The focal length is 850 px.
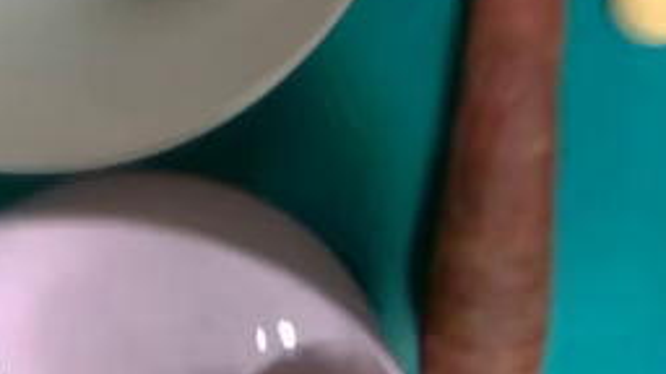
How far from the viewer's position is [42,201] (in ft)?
0.48

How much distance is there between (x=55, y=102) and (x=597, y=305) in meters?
0.12

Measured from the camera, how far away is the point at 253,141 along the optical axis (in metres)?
0.18

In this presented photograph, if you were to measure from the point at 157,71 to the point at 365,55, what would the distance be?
0.05 meters

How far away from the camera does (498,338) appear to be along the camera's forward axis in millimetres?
166

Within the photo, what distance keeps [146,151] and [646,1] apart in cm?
9.5

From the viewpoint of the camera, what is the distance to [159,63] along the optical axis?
0.14 meters

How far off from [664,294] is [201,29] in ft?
0.39

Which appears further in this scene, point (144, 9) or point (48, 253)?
point (48, 253)

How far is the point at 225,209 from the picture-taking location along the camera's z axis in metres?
0.16

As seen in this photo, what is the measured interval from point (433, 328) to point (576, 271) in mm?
39

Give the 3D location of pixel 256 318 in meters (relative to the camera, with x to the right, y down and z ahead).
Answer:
(-0.017, 0.029, 0.187)

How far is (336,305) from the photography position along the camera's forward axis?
135 mm

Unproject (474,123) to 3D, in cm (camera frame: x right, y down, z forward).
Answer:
(2.6, -1.2, 15.7)

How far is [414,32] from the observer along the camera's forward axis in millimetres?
166

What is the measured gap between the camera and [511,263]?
16.1 centimetres

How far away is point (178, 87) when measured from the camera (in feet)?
0.43

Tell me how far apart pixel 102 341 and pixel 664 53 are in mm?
135

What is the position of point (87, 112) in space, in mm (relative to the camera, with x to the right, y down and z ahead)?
(-37, -11, 133)

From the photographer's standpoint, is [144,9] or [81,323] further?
[81,323]
